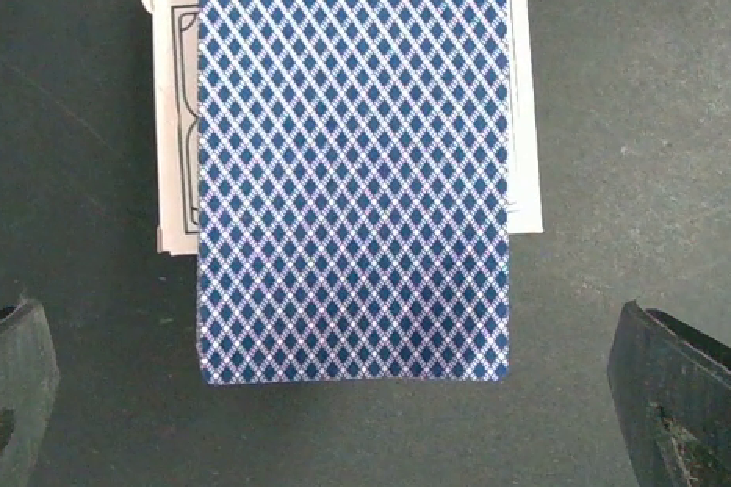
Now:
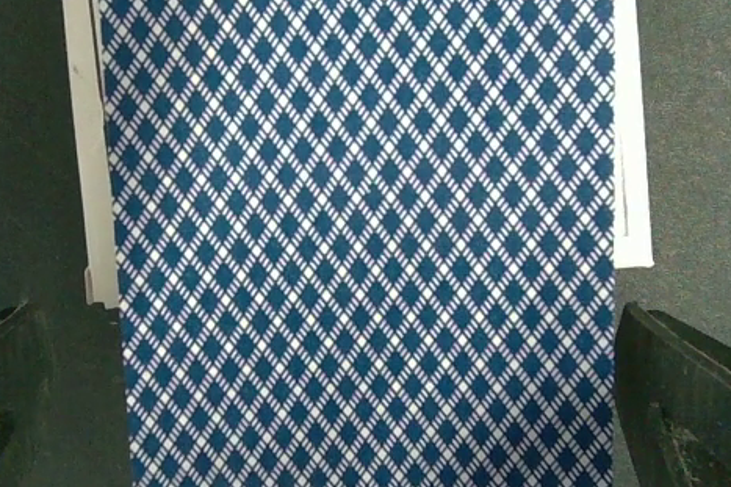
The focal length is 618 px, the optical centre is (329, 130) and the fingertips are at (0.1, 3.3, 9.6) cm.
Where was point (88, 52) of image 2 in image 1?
[169, 78]
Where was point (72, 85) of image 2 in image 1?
[157, 99]
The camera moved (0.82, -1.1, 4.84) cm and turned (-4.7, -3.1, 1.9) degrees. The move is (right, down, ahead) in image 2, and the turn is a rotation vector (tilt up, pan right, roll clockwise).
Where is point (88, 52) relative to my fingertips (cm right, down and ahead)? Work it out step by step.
Same point in image 1: (169, 78)
Lens distortion: small
With the camera's turn undone = (169, 78) rotated by (4.7, 3.1, -1.9) degrees = (200, 32)
Parallax in x = 200 − 88 = 112 px
Pixels from centre = 200 − 329 = -129 px
Depth = (focal length × move right − pixels from centre × move ahead) / parallax = (618 × 0.82 − (-129) × 4.84) / 112 = (506.76 − (-624.36)) / 112 = 1131.12 / 112 = 10.1 cm
Right of the camera = (x − centre x) × depth / focal length = (88 − 329) × 10.1 / 618 = -3.9 cm
Down from the camera = (y − centre y) × depth / focal length = (52 − 130) × 10.1 / 618 = -1.3 cm
Offset = (right, down, depth) − fingertips = (-3.9, -1.3, 10.1) − (0.1, 3.3, 9.6) = (-4.0, -4.6, 0.5) cm
Between the fingers? no
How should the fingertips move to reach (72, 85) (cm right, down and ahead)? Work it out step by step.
Same point in image 1: (157, 99)
Lens distortion: small
With the camera's turn undone = (157, 99) rotated by (4.7, 3.1, -1.9) degrees = (190, 54)
Parallax in x = 190 − 72 = 118 px
Pixels from centre = 190 − 329 = -139 px
Depth = (focal length × move right − pixels from centre × move ahead) / parallax = (618 × 0.82 − (-139) × 4.84) / 118 = (506.76 − (-672.76)) / 118 = 1179.52 / 118 = 10.0 cm
Right of the camera = (x − centre x) × depth / focal length = (72 − 329) × 10.0 / 618 = -4.2 cm
Down from the camera = (y − centre y) × depth / focal length = (85 − 130) × 10.0 / 618 = -0.7 cm
Offset = (right, down, depth) − fingertips = (-4.2, -0.7, 10.0) − (0.1, 3.3, 9.6) = (-4.3, -4.0, 0.4) cm
Between the fingers? no
